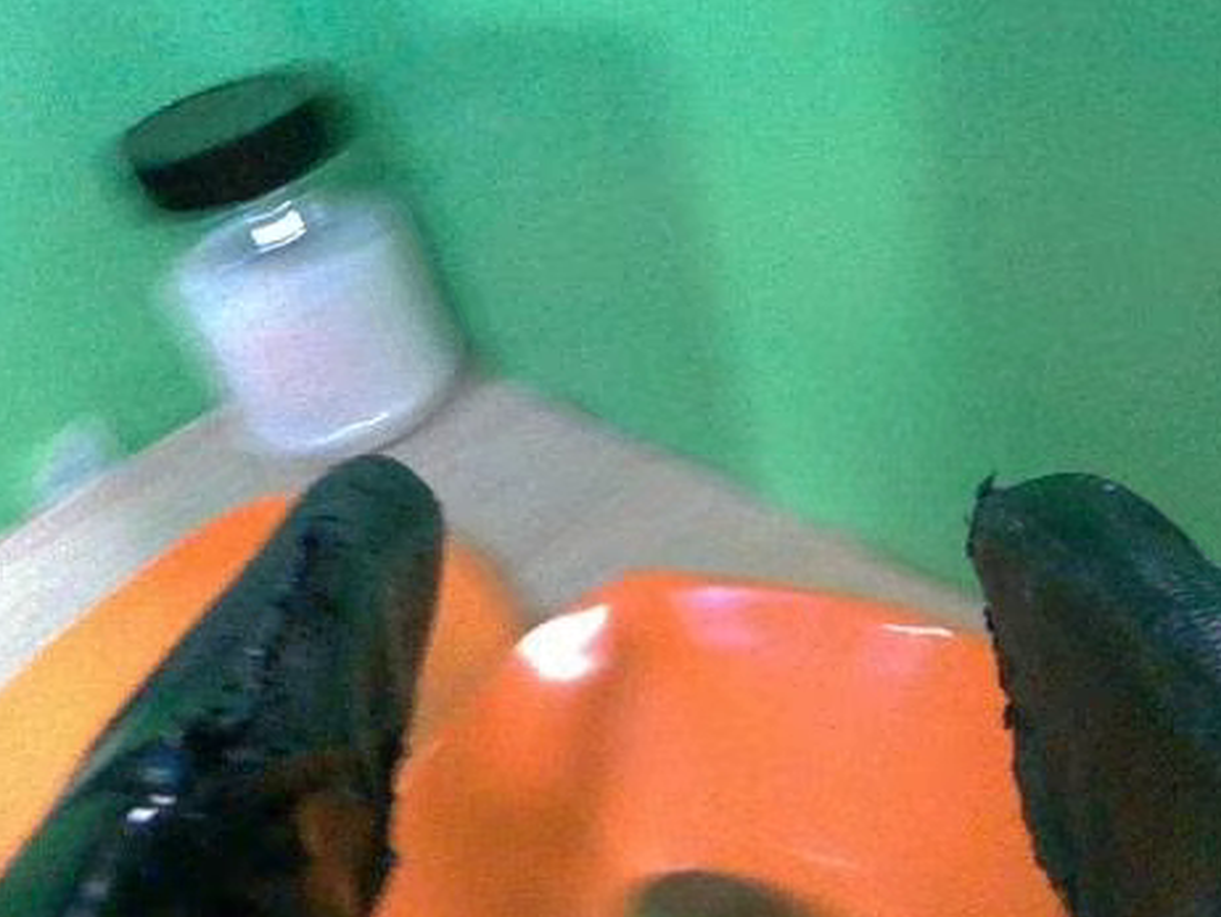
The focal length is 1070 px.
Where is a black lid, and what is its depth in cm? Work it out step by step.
Pixel: (228, 146)
Endpoints: (141, 179), (337, 100)
Span in the image = sqrt((337 - 141)^2 + (179 - 100)^2) = 211 px
True span ≈ 8.7 cm
Depth = focal length * true span / span in the image = 1070 * 8.7 / 211 = 44.1 cm
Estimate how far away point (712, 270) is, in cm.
35.9
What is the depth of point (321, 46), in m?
0.496
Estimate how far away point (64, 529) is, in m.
0.513
